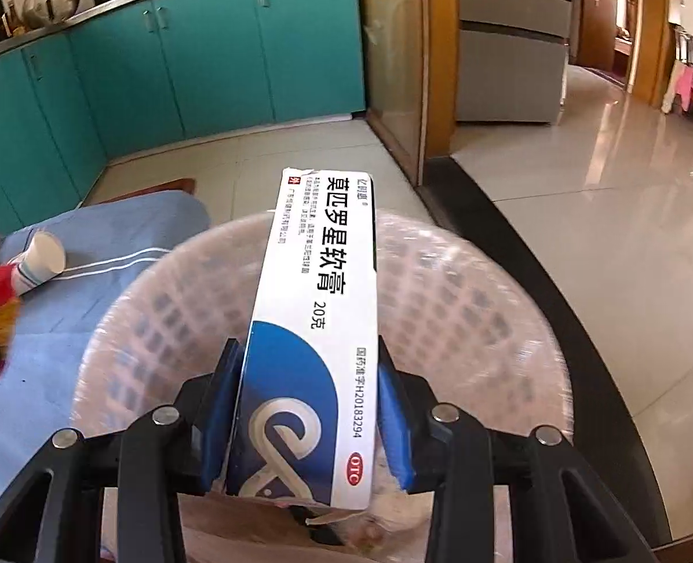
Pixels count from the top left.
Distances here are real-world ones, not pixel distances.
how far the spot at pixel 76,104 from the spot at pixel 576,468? 172 centimeters
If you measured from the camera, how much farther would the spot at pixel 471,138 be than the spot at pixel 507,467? 136 centimeters
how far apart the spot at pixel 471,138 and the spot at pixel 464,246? 142 centimeters
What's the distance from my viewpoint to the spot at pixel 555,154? 136 centimeters
